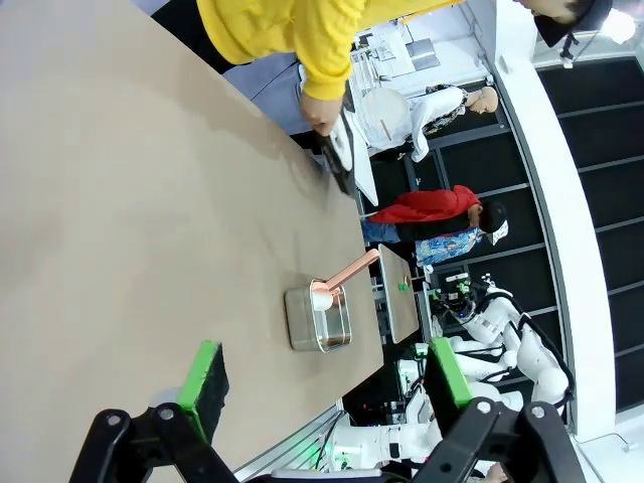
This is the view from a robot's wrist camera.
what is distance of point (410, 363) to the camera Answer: approx. 214.9 centimeters
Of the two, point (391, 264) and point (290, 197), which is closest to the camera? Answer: point (290, 197)
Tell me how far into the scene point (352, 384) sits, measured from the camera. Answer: approx. 83.2 centimeters
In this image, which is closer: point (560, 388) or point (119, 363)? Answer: point (119, 363)
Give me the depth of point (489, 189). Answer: approx. 441.5 centimeters
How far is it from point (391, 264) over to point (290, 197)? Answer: approx. 180.5 centimeters
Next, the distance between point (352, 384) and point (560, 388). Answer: approx. 58.3 centimeters
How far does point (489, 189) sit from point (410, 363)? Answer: approx. 317.0 centimeters
